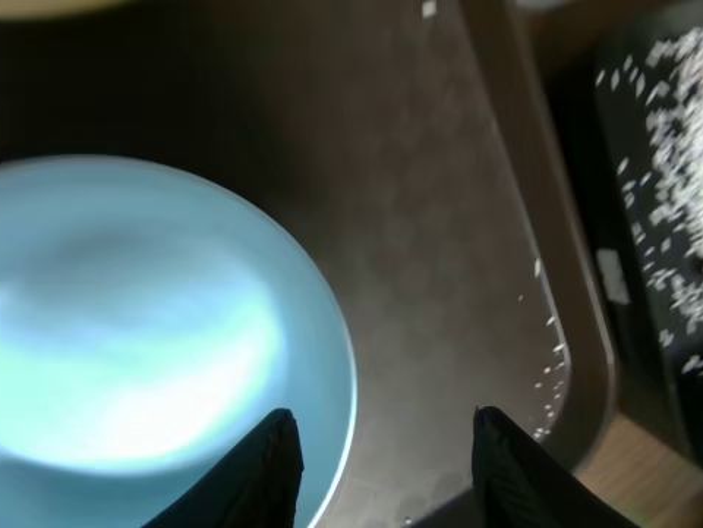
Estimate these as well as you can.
1. Estimate, in the real 3D scene, the distance from the point at column 404, row 367 to the point at column 618, row 280. Answer in cm.
9.0 centimetres.
2. Estimate, in the real 3D scene, the distance from the point at column 314, row 245 to the point at column 223, row 129. Answer in cm.
4.9 centimetres.
3. Estimate, in the real 3D scene, the distance from the point at column 377, row 424 to the point at column 595, row 316. Answer in cm.
10.0 centimetres.
4. Check if the point at column 674, row 272 is closer to camera than the point at column 404, row 367. (Y/N)
N.
5. Depth to the point at column 223, row 129, please. Answer in cm.
16.0 centimetres.
